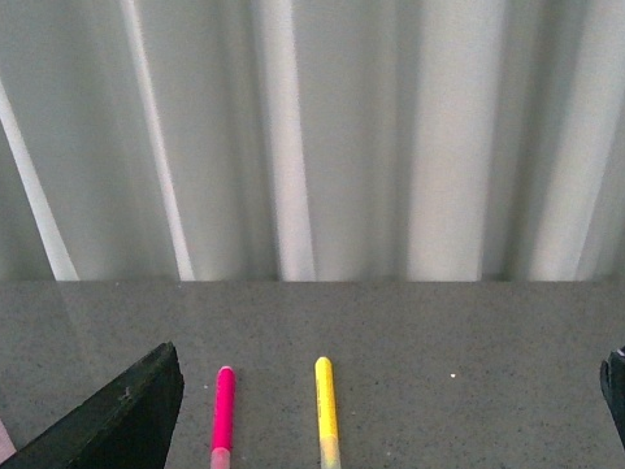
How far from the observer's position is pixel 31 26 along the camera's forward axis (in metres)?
0.530

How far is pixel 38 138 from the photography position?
57.4 cm

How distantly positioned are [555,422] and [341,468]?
0.621 ft

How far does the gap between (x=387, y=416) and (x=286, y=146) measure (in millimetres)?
295

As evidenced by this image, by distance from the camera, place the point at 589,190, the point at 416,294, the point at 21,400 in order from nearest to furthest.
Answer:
the point at 21,400, the point at 589,190, the point at 416,294

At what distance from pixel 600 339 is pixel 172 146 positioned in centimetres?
50.1

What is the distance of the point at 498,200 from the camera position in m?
0.613

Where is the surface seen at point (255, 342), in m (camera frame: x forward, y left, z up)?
(0.552, 0.060, -0.115)

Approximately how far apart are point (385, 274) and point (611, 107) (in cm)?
33.2

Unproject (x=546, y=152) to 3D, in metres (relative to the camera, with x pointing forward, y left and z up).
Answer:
(0.570, -0.264, 0.093)

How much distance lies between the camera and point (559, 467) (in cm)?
39.0

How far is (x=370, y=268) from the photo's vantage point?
0.683 metres

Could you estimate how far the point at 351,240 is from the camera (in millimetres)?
644

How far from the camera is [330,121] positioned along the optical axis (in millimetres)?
554

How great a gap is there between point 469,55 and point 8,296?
1.982 ft

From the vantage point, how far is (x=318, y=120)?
54.7cm

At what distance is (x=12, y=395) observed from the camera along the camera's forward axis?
0.504 metres

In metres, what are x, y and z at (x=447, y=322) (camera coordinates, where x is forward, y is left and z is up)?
(0.562, -0.150, -0.098)

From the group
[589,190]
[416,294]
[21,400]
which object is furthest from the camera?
[416,294]

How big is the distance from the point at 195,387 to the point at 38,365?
0.571 feet

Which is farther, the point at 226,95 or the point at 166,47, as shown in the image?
the point at 226,95

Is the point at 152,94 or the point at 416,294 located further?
the point at 416,294

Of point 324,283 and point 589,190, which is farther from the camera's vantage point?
point 324,283
